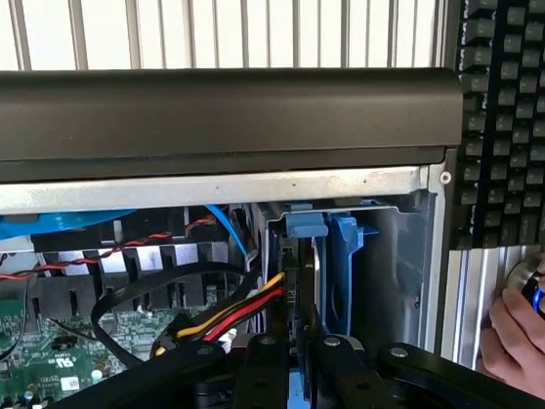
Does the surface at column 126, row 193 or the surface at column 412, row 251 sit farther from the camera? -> The surface at column 412, row 251 is the more distant one.
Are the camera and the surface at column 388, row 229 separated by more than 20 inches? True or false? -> False.
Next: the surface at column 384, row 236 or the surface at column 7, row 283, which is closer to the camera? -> I'd say the surface at column 384, row 236.
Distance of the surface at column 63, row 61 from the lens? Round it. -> Roughly 11 inches from the viewpoint.
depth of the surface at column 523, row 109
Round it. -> I'd estimate 12 inches.
